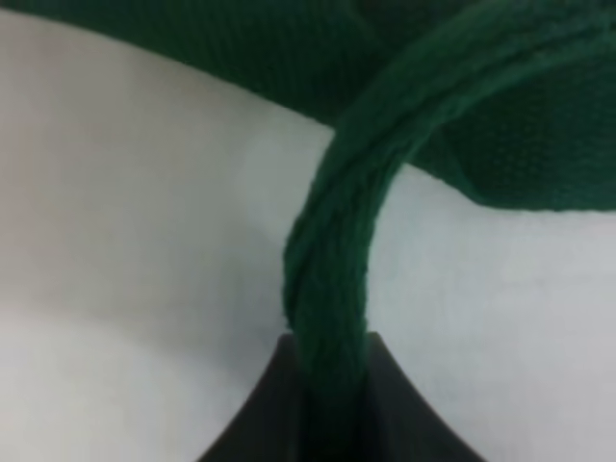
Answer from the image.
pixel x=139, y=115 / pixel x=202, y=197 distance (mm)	28
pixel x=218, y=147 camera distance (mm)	163
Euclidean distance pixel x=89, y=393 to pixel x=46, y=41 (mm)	105
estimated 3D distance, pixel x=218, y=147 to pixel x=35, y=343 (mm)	84
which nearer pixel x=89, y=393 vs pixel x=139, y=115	pixel x=139, y=115
